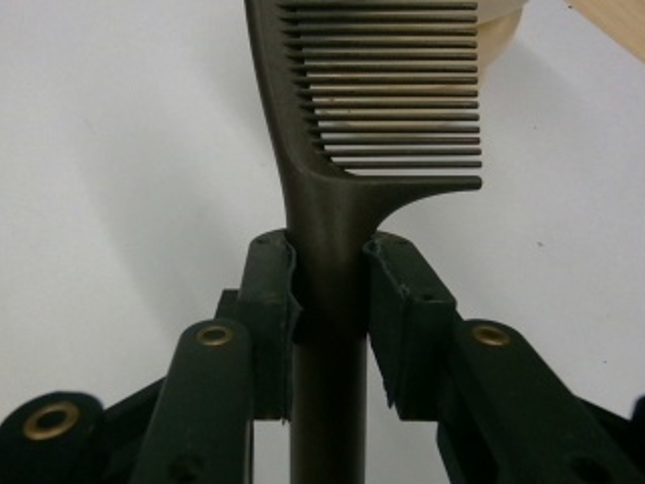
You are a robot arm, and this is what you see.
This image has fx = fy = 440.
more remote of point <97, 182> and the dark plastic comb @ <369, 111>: point <97, 182>
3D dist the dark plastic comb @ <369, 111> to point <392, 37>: 14 millimetres
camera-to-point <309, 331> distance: 85 millimetres
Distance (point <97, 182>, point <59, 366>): 85 millimetres
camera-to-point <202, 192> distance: 205 millimetres
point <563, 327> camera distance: 201 millimetres
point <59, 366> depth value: 166 millimetres
